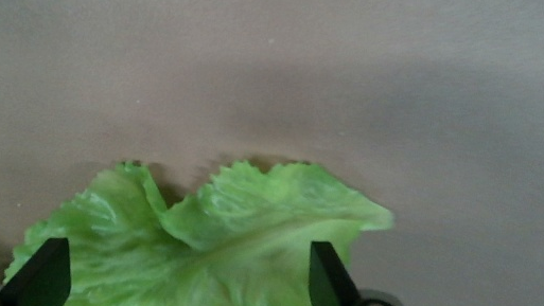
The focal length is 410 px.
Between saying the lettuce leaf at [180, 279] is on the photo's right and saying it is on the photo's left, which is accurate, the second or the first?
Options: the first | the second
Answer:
the second
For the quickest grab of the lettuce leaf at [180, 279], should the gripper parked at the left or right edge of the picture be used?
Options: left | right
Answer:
left
